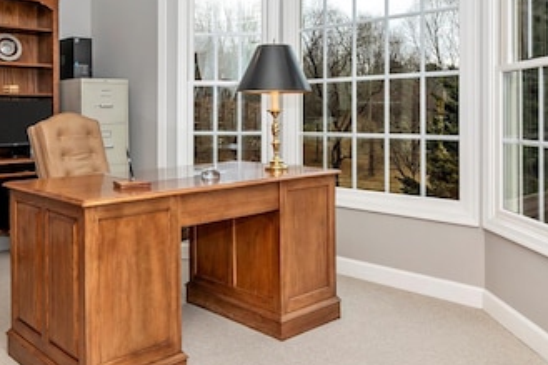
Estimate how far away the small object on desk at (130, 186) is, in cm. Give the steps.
Endpoints: (112, 185), (152, 185)
True size ≈ 16.5 cm
Size in the image = 152 - 112 = 40 px
Focal length ≈ 580 px
Distance from the camera = focal length · true size / size in the image = 580 · 16.5 / 40 = 239.2 cm
